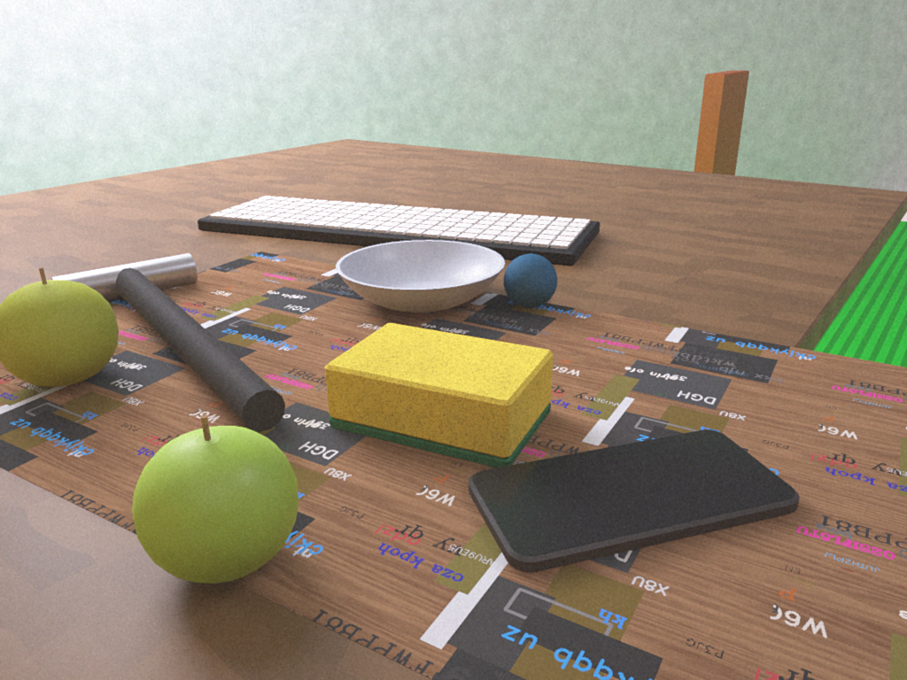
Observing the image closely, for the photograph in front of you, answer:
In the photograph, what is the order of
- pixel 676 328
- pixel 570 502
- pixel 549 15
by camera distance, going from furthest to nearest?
pixel 549 15 → pixel 676 328 → pixel 570 502

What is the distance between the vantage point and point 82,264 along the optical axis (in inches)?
27.81

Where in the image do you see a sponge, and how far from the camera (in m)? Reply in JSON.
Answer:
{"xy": [442, 392], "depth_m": 0.361}

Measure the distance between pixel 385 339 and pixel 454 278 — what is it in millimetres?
216

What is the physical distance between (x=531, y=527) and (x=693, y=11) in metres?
3.616

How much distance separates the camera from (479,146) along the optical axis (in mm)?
3174

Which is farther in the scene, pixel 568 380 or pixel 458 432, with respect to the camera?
pixel 568 380

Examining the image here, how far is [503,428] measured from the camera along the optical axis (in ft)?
1.156

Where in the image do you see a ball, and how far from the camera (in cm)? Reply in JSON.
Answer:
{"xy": [530, 281], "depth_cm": 55.0}

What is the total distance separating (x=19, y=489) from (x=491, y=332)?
1.016 ft

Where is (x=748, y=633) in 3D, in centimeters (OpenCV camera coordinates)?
(10.7, 10.7, 26.2)

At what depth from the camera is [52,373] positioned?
0.431m

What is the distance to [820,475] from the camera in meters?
0.355

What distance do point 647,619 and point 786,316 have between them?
35.9 cm

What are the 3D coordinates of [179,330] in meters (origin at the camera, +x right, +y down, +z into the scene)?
(-0.183, -0.006, 0.479)

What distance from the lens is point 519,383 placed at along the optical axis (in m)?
0.365

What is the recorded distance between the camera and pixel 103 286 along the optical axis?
59.1 centimetres

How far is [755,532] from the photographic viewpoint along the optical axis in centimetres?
31.5

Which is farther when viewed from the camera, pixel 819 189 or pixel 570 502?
pixel 819 189
